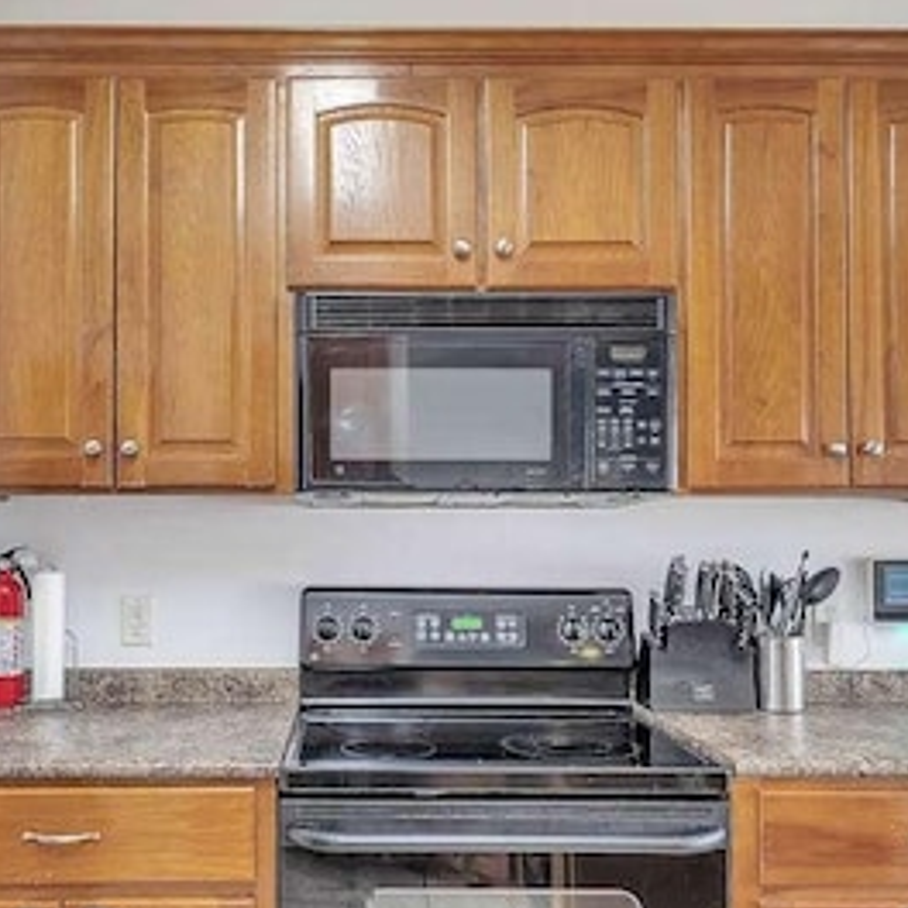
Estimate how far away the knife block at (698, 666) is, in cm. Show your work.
Endpoints: (640, 666), (758, 667)
Actual span ≈ 24.3 cm
Span in the image = √((758 − 640)² + (667 − 666)²) = 118 px
Focal length ≈ 1140 px
Distance from the camera = focal length × actual span / span in the image = 1140 × 24.3 / 118 = 234.8 cm
